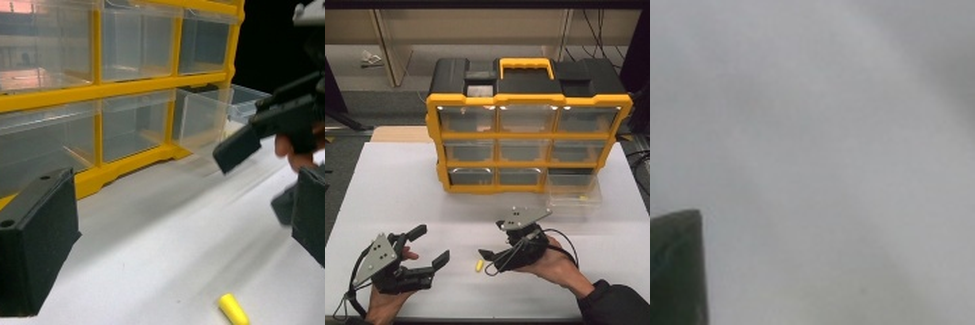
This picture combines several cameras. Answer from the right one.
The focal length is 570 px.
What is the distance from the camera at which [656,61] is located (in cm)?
27.4

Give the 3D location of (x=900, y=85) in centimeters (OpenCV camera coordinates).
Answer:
(3.9, -3.3, 24.9)

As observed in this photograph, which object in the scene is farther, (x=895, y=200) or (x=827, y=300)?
(x=895, y=200)

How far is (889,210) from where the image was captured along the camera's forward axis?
8.19 inches

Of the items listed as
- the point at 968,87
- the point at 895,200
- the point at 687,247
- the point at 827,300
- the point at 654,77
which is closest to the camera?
the point at 687,247

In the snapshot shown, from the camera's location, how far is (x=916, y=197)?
21.1 cm

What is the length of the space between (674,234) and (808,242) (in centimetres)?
11.9

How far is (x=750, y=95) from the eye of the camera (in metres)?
0.254

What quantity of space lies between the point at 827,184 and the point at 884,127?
37mm

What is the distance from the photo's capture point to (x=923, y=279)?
0.620 ft

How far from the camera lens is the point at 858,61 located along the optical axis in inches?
10.29

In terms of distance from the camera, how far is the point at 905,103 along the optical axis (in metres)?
0.242

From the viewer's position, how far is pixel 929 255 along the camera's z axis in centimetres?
19.5

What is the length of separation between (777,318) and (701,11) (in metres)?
0.173

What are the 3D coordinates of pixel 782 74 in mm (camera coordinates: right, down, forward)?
(-13, -39, 260)

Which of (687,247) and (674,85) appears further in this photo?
(674,85)

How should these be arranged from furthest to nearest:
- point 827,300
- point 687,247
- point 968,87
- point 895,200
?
point 968,87 > point 895,200 > point 827,300 > point 687,247

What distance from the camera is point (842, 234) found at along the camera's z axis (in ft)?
0.668

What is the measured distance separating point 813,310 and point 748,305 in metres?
0.022

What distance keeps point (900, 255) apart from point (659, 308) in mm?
131

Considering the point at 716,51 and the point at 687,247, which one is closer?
the point at 687,247

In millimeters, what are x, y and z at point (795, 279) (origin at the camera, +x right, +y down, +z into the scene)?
(-6, 40, 194)

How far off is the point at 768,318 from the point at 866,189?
2.40 inches
